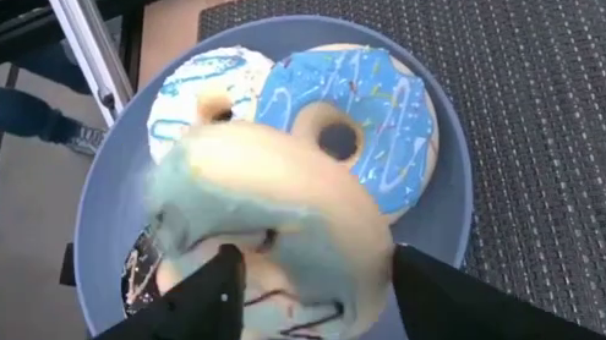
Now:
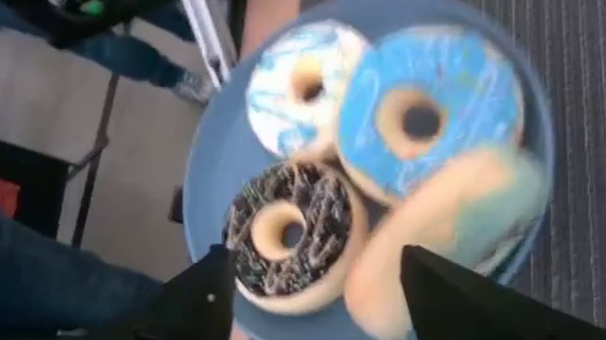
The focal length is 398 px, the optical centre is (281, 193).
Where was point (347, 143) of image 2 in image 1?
hidden
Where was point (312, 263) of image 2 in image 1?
hidden
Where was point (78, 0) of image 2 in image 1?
out of view
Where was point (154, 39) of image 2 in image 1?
[43, 92]
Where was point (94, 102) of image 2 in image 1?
out of view
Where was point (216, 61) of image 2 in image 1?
[109, 97]
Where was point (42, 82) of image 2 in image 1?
out of view
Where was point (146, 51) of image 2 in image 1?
[33, 105]
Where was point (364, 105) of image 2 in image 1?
[278, 127]
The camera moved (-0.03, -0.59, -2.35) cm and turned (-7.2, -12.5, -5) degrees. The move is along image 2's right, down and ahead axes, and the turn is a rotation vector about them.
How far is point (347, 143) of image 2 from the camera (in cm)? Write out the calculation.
Match in image 1: hidden, so can't triangulate
Depth ≈ 17.8 cm
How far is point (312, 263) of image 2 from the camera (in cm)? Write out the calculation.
Match in image 1: hidden, so can't triangulate
Depth ≈ 18.5 cm
